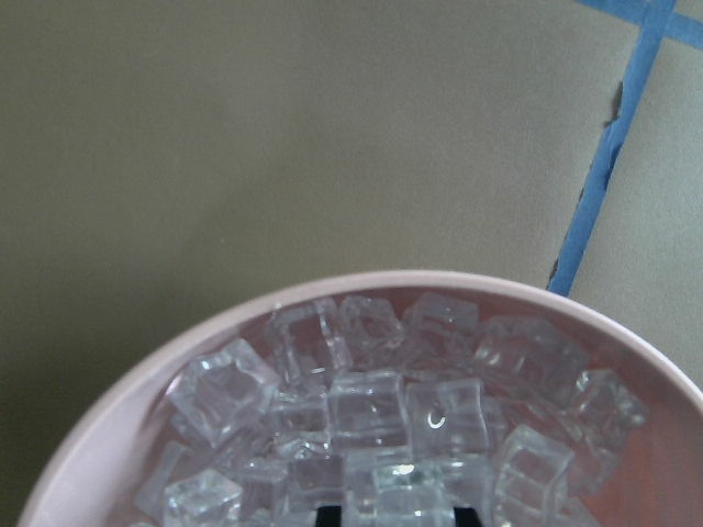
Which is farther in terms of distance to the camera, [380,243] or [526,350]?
[380,243]

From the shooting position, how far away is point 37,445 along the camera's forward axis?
8.56 inches

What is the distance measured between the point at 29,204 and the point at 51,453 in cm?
10.7

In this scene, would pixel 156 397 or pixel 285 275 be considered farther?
pixel 285 275

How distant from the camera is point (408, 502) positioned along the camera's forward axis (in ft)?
0.478

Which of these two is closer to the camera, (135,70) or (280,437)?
(280,437)

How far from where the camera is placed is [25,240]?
0.676ft

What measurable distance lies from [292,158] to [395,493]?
5.14 inches

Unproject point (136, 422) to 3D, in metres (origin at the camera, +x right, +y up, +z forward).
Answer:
(-0.066, -0.049, 0.156)

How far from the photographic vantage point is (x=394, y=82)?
0.676 feet

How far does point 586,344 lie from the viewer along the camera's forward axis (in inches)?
5.80

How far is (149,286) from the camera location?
21.1 centimetres

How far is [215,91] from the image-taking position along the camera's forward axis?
0.665 ft

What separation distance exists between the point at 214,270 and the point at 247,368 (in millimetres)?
62

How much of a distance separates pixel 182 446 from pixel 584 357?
13.5 cm

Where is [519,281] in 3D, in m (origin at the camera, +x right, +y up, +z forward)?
(0.072, -0.009, 0.220)

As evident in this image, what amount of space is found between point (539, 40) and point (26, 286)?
0.765 feet

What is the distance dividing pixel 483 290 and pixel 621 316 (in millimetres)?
142

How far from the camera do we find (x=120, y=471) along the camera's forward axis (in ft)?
0.532

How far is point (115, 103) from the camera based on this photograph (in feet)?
0.659

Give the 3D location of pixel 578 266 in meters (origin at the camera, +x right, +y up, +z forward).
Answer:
(0.098, -0.002, 0.221)
